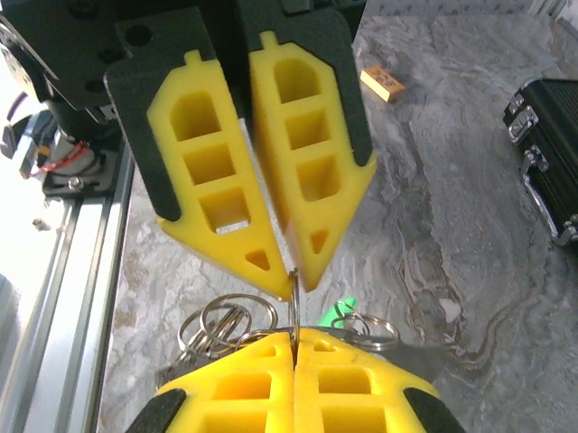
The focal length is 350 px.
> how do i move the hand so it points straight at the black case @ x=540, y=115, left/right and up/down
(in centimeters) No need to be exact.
28 to the right; 1 up
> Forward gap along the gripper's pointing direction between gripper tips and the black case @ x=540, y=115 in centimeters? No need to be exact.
32
